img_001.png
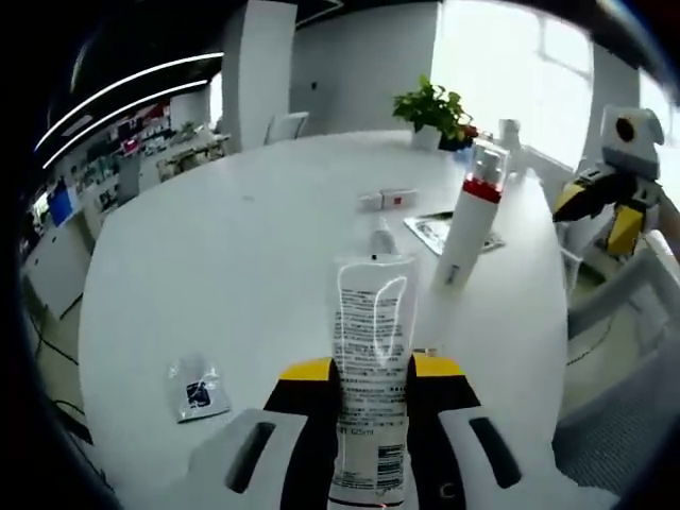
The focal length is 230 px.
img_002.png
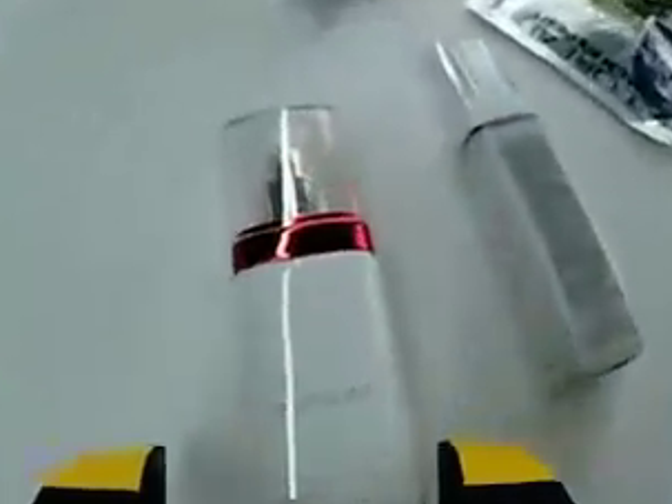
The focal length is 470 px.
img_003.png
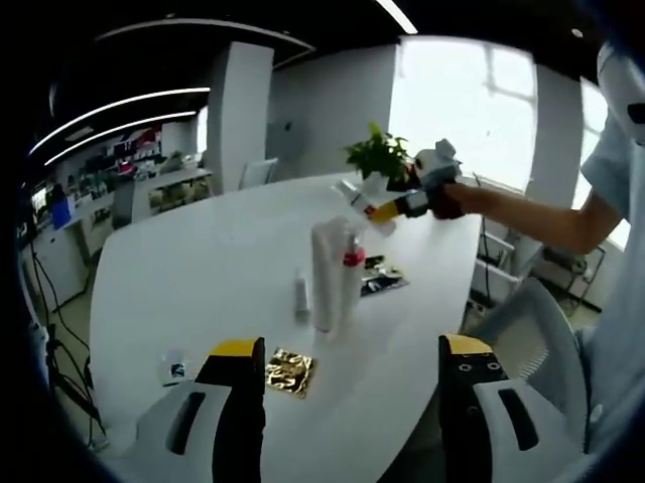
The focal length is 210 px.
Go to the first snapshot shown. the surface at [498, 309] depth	22.6 centimetres
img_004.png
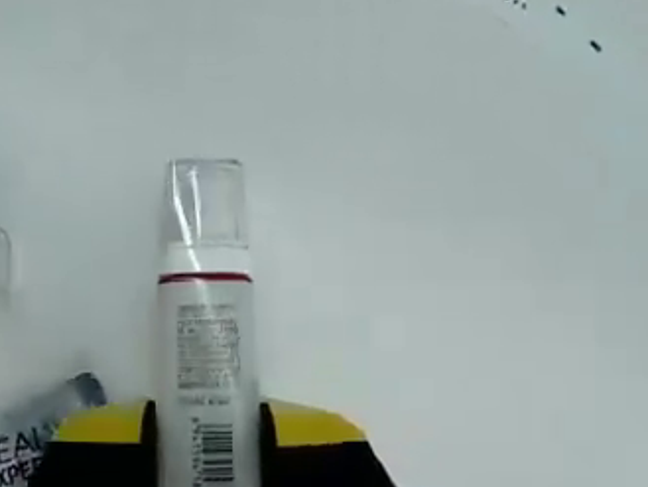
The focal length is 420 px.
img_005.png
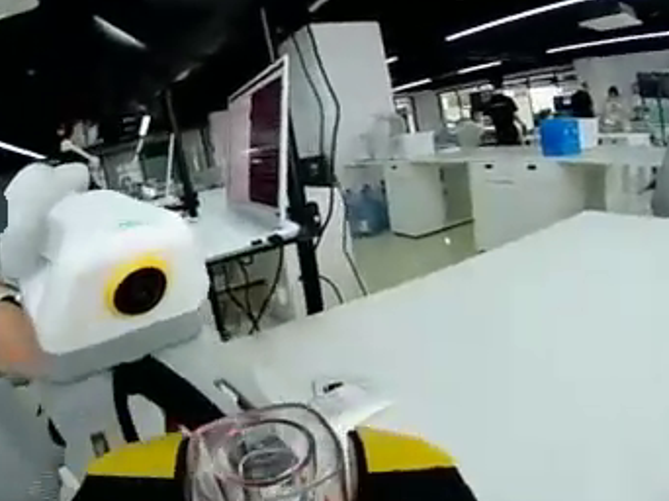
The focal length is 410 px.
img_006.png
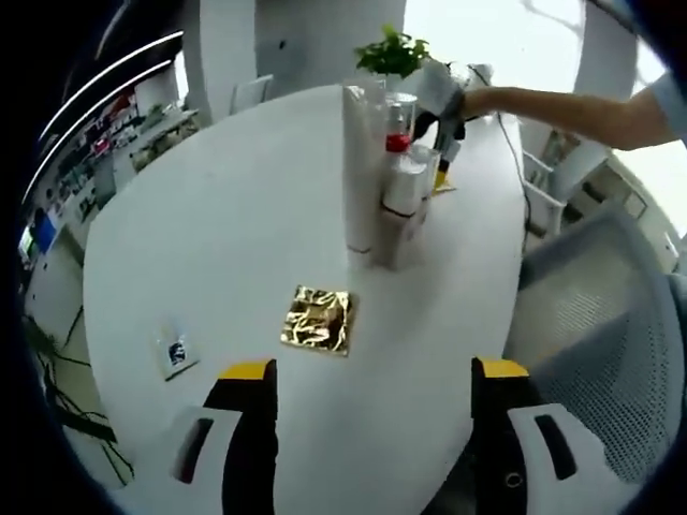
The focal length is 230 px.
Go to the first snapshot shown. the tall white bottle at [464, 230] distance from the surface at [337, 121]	298.0 centimetres
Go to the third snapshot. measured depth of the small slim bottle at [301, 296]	34.5 centimetres
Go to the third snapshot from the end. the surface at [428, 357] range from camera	13.2 centimetres
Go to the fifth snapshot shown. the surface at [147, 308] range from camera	14.2 centimetres
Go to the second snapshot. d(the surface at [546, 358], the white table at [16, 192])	21.3 centimetres
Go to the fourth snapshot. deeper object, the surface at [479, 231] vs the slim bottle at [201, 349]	the surface at [479, 231]
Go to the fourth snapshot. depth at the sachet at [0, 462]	10.3 centimetres
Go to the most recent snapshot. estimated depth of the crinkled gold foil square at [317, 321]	20.6 centimetres
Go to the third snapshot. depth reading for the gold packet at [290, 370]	24.5 centimetres
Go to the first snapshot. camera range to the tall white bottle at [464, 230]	19.1 centimetres
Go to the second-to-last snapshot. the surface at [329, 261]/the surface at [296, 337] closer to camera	the surface at [296, 337]
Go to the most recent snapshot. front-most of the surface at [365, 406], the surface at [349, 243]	the surface at [365, 406]
